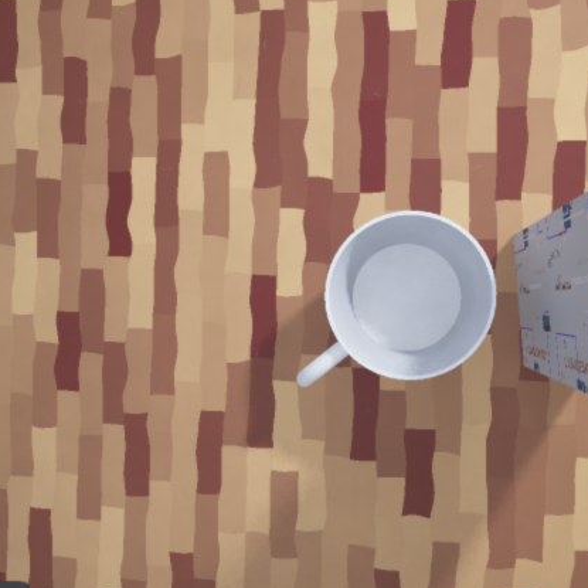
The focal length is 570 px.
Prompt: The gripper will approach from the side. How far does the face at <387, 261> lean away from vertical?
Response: 90°.

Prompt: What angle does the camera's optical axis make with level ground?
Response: 80°.

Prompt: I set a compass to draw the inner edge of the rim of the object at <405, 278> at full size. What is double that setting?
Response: 8.9 centimeters.

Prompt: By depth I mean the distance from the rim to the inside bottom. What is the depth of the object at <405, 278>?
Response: 7.1 centimeters.

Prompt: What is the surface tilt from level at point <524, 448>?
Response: 0°.

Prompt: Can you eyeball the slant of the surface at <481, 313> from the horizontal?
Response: 83°.

